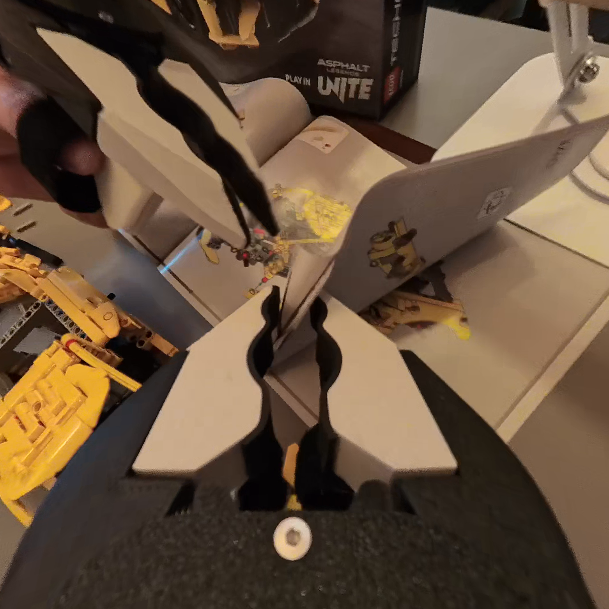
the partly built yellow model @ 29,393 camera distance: 16.4 centimetres
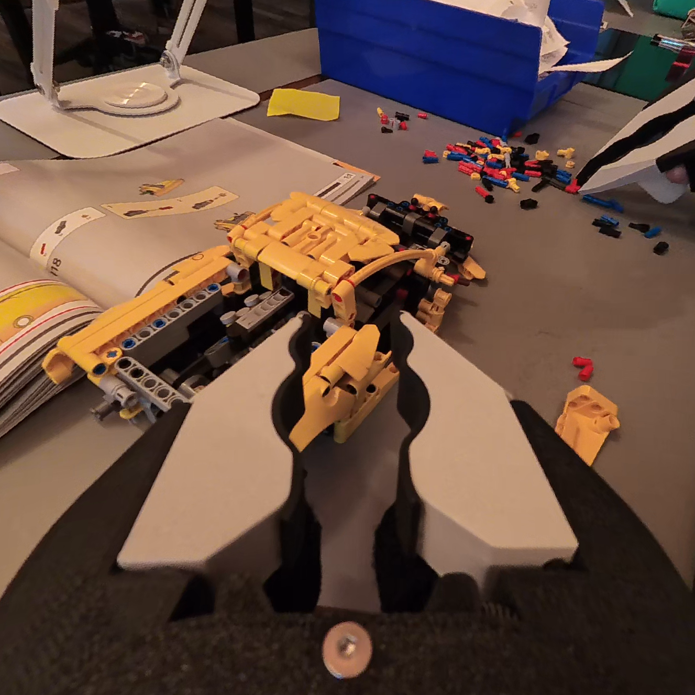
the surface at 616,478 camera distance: 20.3 centimetres
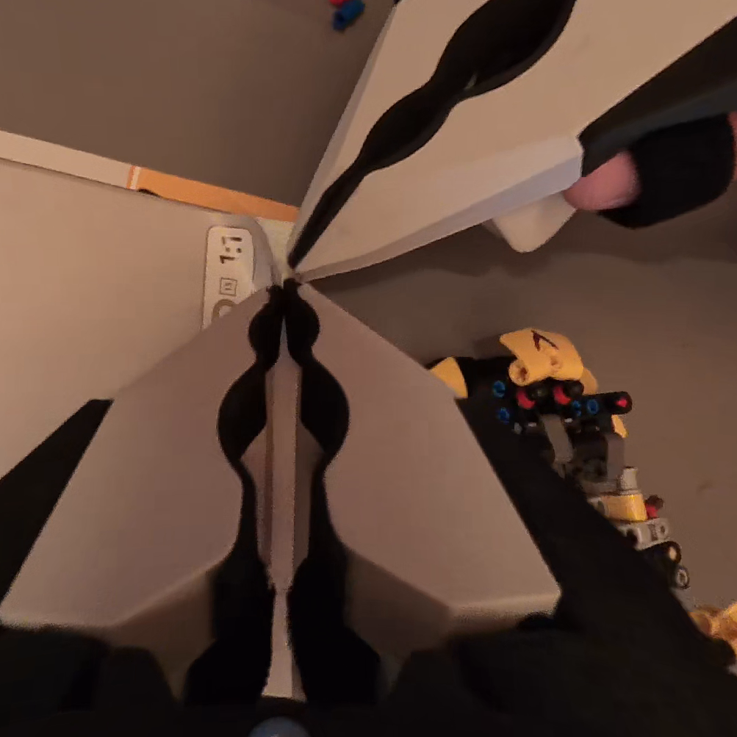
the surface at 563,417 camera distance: 18.9 centimetres
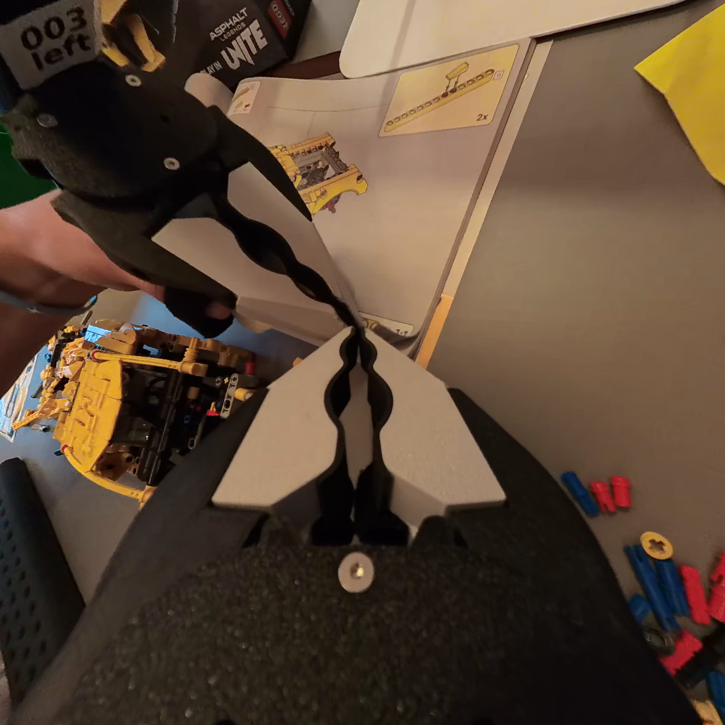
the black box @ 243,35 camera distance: 25.8 centimetres
